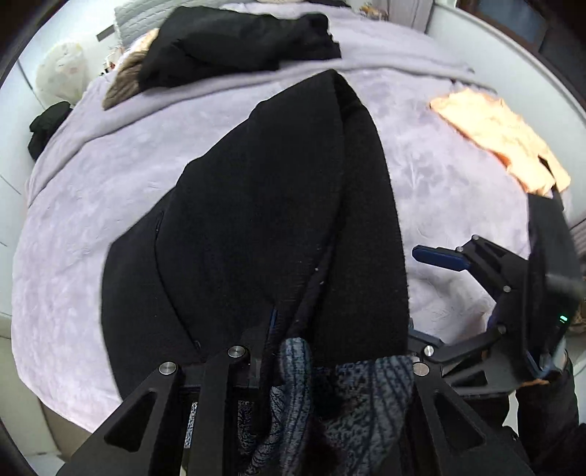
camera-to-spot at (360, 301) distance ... 0.094 m.
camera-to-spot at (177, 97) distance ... 0.296 m.
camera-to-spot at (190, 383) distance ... 0.067 m.
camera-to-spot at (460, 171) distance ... 0.226 m.
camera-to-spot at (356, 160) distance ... 0.110 m.
